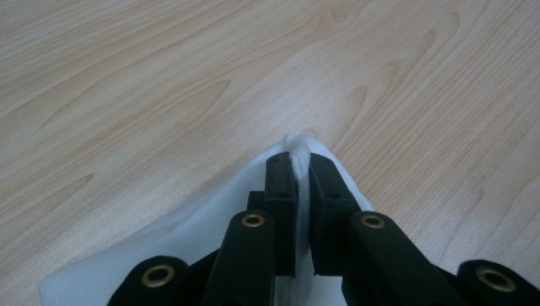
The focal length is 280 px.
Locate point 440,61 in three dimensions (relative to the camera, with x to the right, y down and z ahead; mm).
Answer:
(124, -67, 201)

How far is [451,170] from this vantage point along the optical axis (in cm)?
16.6

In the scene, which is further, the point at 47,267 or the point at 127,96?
the point at 127,96

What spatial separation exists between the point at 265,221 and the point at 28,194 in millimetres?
150

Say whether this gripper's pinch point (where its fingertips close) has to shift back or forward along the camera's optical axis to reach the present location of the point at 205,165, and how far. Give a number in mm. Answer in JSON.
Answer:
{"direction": "forward", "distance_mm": 45}

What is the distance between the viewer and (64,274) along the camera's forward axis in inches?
4.79

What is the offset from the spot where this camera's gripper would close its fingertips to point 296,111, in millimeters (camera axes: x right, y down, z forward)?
(7, -34, 63)

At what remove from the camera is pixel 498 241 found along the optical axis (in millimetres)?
150

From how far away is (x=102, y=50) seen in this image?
7.44 inches

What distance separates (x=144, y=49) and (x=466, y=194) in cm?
22.6

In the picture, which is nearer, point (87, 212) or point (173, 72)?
point (87, 212)

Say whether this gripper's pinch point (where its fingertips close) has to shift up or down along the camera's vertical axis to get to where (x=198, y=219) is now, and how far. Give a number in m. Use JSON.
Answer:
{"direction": "down", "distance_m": 0.025}

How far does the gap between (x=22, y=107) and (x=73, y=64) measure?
4.0 centimetres

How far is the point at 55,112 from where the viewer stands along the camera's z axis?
0.168 metres

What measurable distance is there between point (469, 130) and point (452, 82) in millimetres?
39

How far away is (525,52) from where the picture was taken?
0.684 ft

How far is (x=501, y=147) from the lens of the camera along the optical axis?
0.174 m

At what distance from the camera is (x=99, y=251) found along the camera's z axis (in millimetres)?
132

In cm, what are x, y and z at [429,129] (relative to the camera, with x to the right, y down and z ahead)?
(10.2, -1.5, 17.7)

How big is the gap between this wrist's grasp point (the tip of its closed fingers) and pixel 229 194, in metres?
0.044

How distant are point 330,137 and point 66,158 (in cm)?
15.4

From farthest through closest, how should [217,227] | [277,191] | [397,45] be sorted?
1. [397,45]
2. [217,227]
3. [277,191]

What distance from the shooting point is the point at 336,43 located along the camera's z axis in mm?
202

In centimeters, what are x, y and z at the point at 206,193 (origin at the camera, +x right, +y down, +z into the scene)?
(-3.4, 2.2, 15.1)

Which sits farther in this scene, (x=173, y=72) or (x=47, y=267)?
(x=173, y=72)

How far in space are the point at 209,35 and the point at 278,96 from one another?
71mm

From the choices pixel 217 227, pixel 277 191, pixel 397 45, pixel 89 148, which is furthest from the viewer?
pixel 397 45
